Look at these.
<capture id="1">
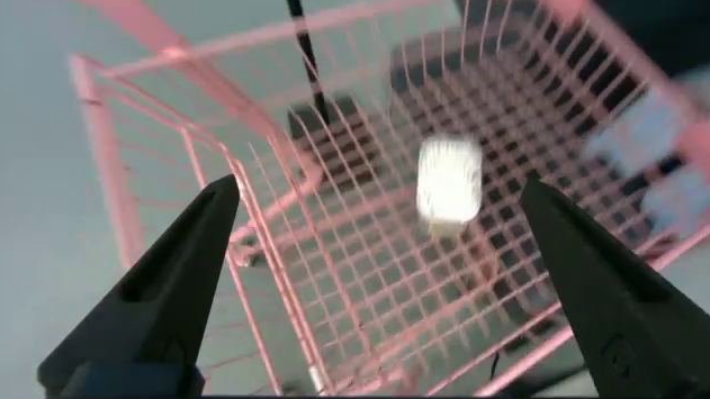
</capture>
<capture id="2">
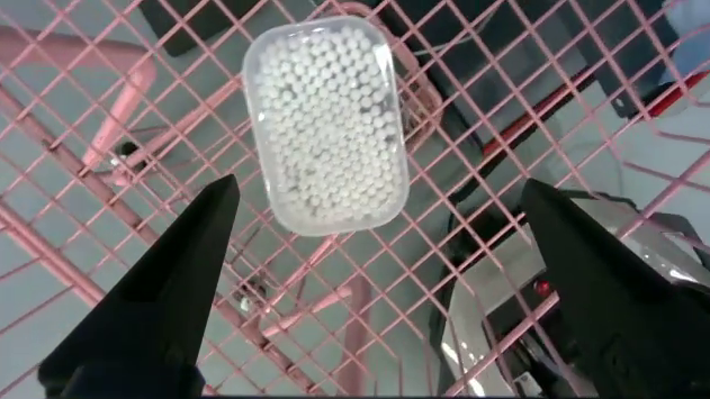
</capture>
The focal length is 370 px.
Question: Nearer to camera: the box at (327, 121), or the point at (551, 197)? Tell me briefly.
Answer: That's the point at (551, 197).

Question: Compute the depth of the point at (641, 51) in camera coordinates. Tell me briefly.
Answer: 31.9 cm from the camera.

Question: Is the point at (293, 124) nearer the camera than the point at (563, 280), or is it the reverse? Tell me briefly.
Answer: Should be the point at (563, 280).

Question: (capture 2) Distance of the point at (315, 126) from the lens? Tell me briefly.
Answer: It's roughly 15.4 cm from the lens.

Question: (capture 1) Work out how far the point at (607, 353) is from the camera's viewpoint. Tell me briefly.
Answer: Roughly 8.4 cm.

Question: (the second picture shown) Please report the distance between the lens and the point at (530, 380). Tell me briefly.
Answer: I'd estimate 74.1 cm.

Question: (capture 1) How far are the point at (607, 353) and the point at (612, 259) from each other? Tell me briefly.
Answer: Roughly 2.2 cm in a straight line.

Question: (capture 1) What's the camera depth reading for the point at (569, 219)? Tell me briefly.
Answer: Around 10.5 cm.

